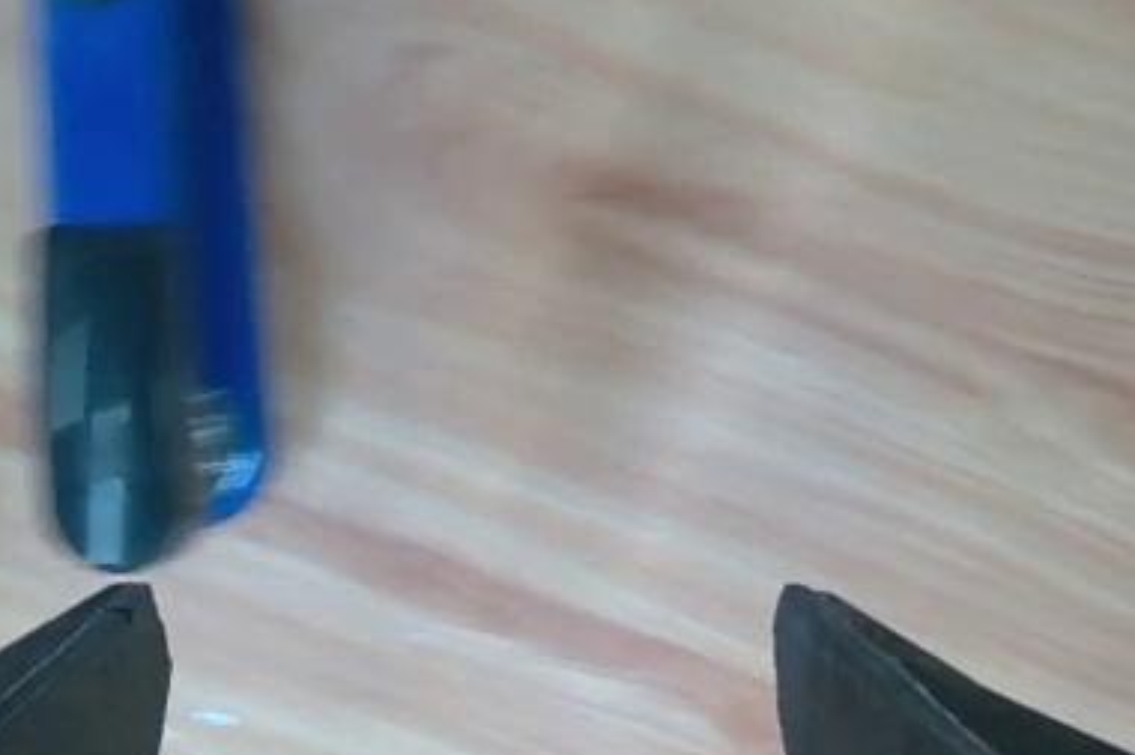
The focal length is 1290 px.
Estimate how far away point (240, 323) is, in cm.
24.8
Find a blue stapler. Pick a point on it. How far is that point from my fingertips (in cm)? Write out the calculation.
Where the fingertips would meet: at (425, 614), depth ≈ 14.9 cm
Blue stapler: at (150, 299), depth ≈ 23.2 cm
Ahead = object depth − fingertip depth = 23.2 − 14.9 = 8.3 cm
Right of the fingertips ≈ -5.3 cm
Down from the fingertips ≈ -4.7 cm
Total distance = √(ahead² + right² + down²) = √(8.3² + (-5.3)² + (-4.7)²) = 10.9 cm
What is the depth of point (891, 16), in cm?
26.3
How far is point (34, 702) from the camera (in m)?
0.10
